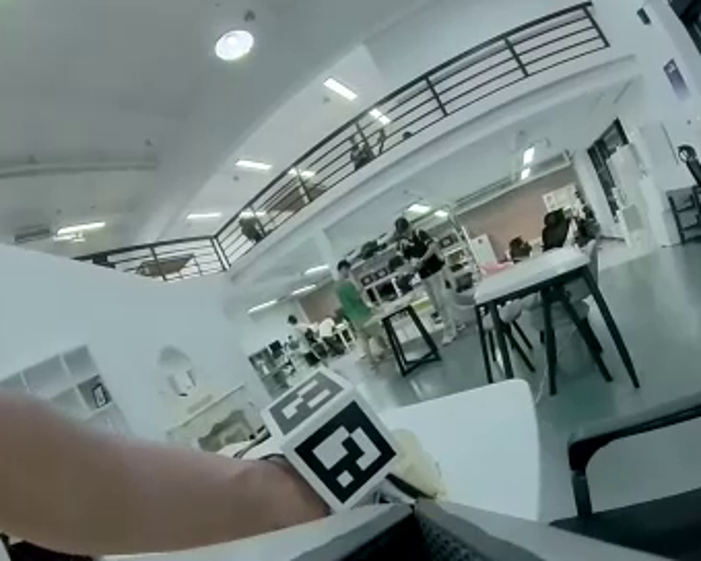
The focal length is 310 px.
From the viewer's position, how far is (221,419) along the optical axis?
10.830ft

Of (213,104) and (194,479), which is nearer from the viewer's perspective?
(194,479)

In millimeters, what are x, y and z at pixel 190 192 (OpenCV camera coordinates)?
(-4039, -2274, 7838)

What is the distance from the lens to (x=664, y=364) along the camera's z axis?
1156 mm

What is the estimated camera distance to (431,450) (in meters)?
0.440

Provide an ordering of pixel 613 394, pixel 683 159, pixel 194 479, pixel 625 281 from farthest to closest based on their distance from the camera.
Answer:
pixel 625 281 → pixel 683 159 → pixel 613 394 → pixel 194 479

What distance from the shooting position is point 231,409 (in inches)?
137.42

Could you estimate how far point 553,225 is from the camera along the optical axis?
304.8 centimetres

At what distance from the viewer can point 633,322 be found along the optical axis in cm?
178.1

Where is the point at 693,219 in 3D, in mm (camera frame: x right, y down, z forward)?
(4211, -1050, 2554)

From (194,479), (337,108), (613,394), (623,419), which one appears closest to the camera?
(194,479)

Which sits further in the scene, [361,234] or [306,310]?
[306,310]

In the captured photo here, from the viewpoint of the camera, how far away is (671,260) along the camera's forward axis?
2.489 meters

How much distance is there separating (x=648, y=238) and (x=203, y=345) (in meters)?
6.578

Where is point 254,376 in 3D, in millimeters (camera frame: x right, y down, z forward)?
(-1385, 1304, 4283)

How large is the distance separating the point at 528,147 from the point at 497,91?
1.916m

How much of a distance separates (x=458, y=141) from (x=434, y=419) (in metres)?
4.520

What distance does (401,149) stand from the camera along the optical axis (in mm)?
4550

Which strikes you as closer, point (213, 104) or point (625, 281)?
point (625, 281)

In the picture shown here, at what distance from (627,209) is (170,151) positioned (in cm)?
884.4

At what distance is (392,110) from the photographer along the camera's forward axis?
15.700 ft

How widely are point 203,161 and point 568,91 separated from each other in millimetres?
7126

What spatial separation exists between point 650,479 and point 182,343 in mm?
4402
